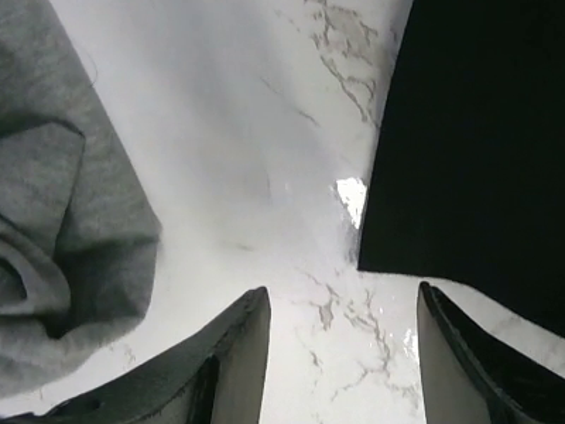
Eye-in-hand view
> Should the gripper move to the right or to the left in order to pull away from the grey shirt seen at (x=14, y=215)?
Right.
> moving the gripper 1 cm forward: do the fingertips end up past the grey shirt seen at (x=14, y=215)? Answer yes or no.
No.
